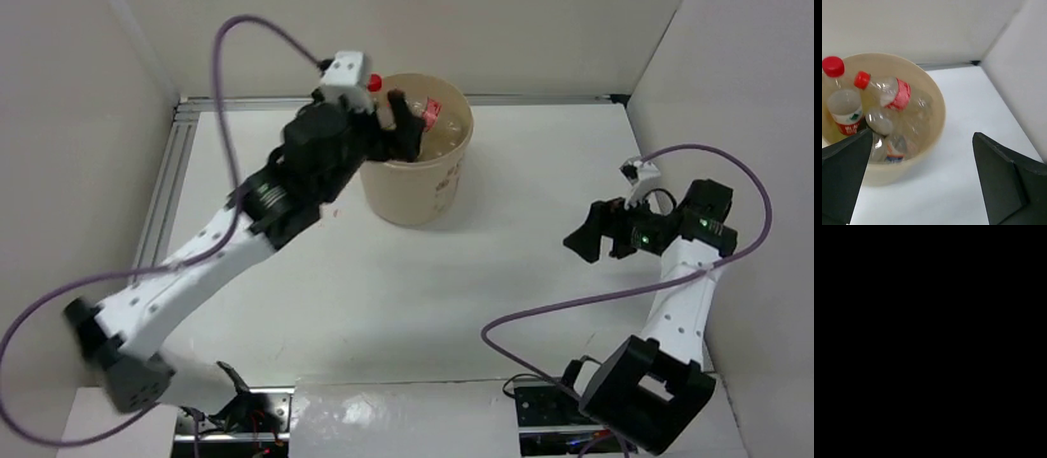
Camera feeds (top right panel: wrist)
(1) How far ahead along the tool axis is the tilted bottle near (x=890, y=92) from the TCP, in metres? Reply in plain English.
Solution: Depth-wise, along the approach, the tilted bottle near (x=890, y=92) lies in front of the fingers by 0.164 m.
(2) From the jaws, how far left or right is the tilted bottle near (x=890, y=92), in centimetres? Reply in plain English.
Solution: Seen from the wrist camera, the tilted bottle near (x=890, y=92) is offset from the fingertips by 6.5 cm left.
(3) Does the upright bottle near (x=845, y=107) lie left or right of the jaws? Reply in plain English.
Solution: In the photo, the upright bottle near (x=845, y=107) is found to the left of the gripper.
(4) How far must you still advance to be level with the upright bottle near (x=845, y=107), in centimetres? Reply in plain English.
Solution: Depth-wise, along the approach, the upright bottle near (x=845, y=107) lies in front of the fingers by 14.4 cm.
